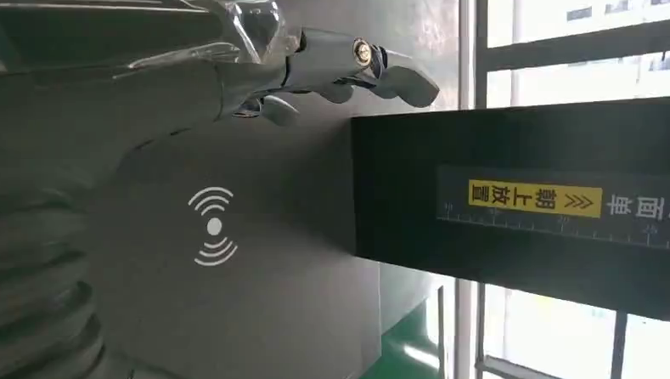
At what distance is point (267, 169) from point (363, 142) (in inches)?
4.68

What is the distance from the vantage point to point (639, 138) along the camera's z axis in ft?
0.763

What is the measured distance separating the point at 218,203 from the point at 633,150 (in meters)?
0.290

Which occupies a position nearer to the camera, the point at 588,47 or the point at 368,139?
the point at 368,139

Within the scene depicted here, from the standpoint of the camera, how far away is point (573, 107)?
0.255 m

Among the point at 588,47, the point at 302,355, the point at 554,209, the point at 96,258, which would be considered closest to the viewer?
the point at 96,258

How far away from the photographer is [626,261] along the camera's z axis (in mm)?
245

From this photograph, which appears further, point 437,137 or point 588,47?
point 588,47

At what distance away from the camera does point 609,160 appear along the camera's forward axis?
245mm

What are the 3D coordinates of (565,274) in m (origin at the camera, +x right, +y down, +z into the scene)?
(0.177, 0.065, 0.272)

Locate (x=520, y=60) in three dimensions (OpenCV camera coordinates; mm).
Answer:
(1174, -816, 2249)

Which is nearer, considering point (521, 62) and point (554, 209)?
point (554, 209)

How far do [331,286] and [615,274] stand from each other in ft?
0.808

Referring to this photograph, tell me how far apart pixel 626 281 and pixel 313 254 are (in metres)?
0.252

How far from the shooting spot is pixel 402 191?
1.171 ft

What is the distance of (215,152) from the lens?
0.866ft

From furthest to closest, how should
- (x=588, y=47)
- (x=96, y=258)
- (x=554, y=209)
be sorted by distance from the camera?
(x=588, y=47) → (x=554, y=209) → (x=96, y=258)

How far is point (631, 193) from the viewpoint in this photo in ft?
0.783

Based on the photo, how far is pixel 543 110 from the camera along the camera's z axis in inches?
10.53

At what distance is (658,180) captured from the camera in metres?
0.229

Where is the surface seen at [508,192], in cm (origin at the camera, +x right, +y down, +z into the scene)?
(14.2, 0.2, 29.2)

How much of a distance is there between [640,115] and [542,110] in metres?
0.060

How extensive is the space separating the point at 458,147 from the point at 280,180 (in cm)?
15.8
